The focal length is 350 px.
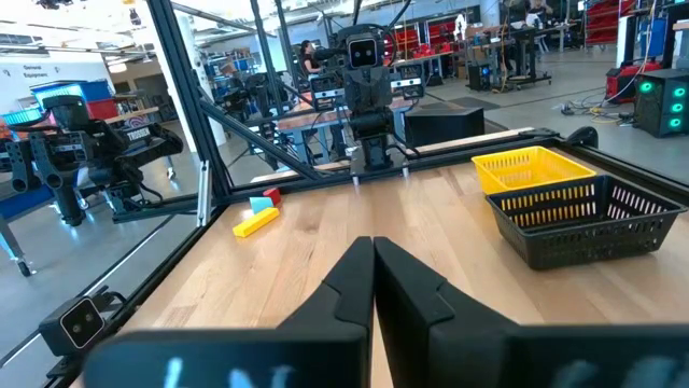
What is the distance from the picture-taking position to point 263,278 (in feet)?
1.514

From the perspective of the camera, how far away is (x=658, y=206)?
35.4 cm

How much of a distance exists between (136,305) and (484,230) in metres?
0.482

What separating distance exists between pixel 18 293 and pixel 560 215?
10.843 ft

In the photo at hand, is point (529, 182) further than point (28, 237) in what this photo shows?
No

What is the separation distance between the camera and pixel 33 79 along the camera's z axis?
3.955 metres

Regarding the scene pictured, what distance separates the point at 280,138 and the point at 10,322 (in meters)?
1.977

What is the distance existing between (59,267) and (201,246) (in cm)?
293.1

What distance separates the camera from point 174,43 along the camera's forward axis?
0.677 meters

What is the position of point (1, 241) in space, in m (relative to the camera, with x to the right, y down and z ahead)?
(-2.645, 0.396, 2.659)

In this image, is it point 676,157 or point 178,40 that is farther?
point 676,157

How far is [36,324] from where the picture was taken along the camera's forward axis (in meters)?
1.999

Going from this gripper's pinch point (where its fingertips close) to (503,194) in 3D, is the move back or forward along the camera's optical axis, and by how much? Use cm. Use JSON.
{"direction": "forward", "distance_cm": 32.5}

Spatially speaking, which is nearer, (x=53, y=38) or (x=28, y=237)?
(x=28, y=237)

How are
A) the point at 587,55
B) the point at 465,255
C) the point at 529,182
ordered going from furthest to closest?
the point at 587,55
the point at 529,182
the point at 465,255

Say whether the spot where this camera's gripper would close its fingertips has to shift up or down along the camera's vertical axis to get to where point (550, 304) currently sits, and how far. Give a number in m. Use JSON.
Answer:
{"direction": "down", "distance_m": 0.087}

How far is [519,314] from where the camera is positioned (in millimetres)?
318

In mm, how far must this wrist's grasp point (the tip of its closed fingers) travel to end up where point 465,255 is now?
346

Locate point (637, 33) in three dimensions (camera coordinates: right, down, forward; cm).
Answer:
(321.7, -171.0, 374.5)

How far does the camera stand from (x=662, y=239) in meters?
0.346

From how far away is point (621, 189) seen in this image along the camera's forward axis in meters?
0.401

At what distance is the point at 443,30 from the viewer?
4.884 meters

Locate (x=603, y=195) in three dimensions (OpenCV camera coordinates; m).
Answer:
(0.320, 0.006, 0.422)

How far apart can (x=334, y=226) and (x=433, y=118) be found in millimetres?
2239

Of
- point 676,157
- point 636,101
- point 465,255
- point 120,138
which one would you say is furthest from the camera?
point 636,101

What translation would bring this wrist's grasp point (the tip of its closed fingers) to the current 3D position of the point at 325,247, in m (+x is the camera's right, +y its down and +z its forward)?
(-0.037, 0.064, 0.402)

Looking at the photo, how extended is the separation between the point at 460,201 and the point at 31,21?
5.364 metres
